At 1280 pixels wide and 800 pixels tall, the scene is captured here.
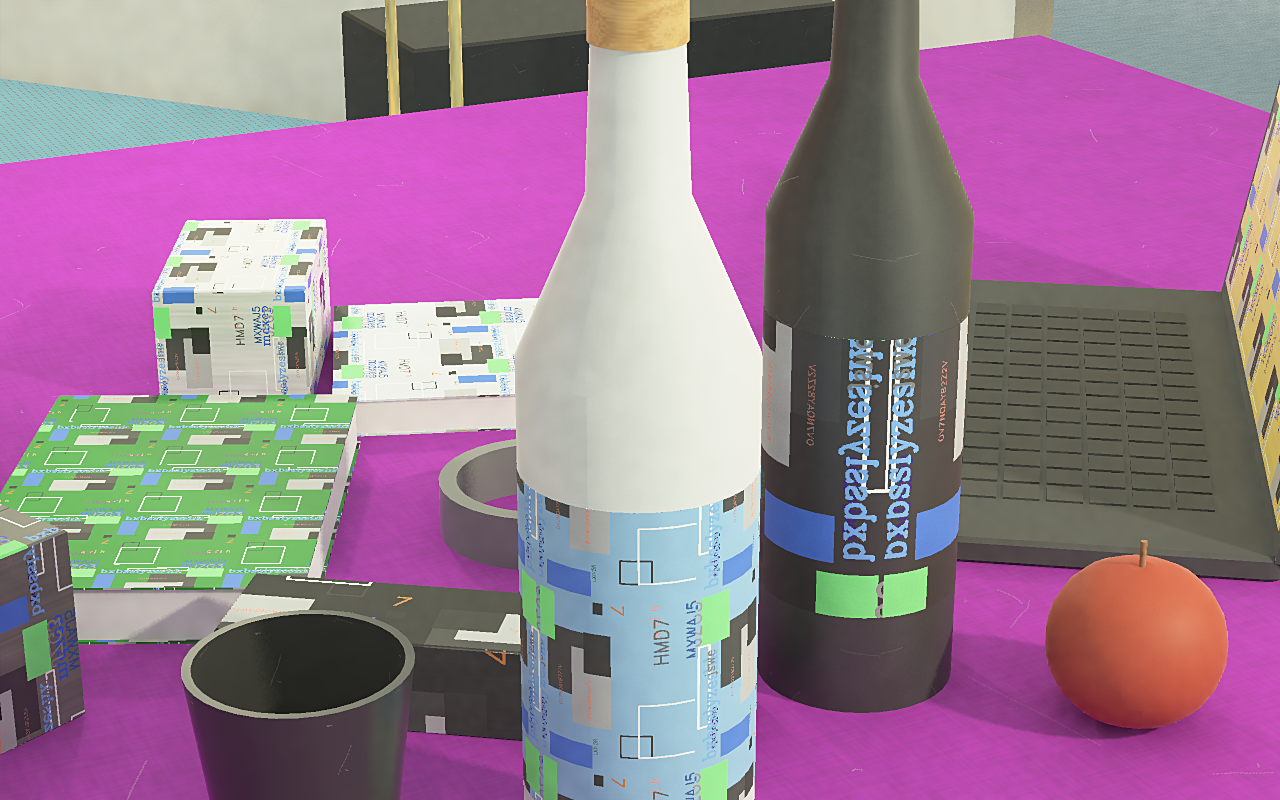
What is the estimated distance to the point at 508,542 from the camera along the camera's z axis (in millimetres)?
1016

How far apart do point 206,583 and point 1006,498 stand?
35.4 centimetres

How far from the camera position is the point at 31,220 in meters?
1.489

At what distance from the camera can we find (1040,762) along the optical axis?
868mm

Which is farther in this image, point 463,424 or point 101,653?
point 463,424

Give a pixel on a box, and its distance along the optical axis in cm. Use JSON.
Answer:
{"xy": [243, 308], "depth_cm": 116.9}

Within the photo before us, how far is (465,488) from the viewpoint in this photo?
42.10 inches

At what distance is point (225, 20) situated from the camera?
4.165 meters

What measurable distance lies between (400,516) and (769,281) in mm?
272

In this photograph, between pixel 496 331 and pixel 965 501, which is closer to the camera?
pixel 965 501

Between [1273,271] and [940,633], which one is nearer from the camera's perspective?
[940,633]

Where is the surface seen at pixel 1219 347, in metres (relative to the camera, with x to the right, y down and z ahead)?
(0.301, -0.027, 1.239)

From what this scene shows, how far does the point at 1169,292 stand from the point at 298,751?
733mm

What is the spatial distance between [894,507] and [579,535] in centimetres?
19.2

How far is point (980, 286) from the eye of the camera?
4.367 ft

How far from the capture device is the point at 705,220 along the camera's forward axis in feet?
4.881

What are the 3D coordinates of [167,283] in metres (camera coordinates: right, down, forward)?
(-0.233, -0.057, 1.176)

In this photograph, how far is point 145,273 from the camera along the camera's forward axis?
1392 millimetres
